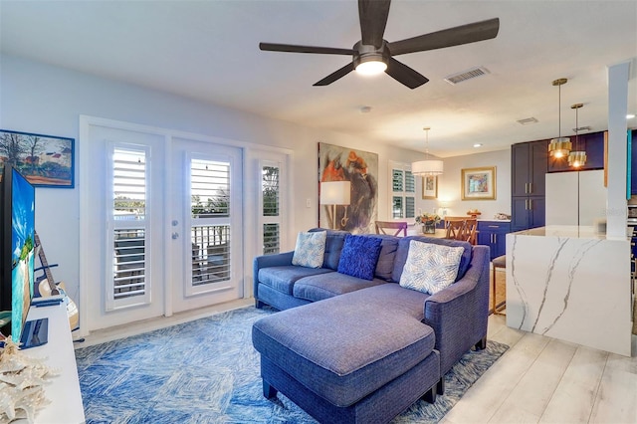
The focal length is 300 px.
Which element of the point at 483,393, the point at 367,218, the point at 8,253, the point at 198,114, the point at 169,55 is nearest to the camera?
the point at 8,253

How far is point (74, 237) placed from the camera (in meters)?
2.68

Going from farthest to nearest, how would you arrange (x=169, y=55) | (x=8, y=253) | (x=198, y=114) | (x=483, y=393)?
(x=198, y=114), (x=169, y=55), (x=483, y=393), (x=8, y=253)

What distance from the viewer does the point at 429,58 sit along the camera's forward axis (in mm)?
2504

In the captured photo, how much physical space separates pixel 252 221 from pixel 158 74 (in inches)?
74.9

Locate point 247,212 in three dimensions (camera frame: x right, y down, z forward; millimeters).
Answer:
(-907, 6, 3850)

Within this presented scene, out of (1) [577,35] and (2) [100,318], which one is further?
(2) [100,318]

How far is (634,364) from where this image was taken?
2.14 m

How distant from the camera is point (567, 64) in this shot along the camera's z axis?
2570mm

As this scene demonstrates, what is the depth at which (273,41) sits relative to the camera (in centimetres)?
226

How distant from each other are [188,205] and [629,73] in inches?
175

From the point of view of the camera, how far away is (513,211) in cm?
577

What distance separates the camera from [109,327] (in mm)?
2891

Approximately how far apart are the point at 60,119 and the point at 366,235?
2.97m

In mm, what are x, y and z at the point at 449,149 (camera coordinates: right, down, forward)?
(2779, -1321, 6414)

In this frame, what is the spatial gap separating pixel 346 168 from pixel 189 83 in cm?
273

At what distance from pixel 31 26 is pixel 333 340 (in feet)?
9.27

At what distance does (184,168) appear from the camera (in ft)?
11.0

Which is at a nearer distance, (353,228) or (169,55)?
(169,55)

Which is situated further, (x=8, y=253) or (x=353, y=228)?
(x=353, y=228)

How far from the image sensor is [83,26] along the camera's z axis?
6.73ft

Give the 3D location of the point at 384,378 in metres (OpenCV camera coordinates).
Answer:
(0.31, 0.78, 1.42)

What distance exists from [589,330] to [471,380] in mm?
1310
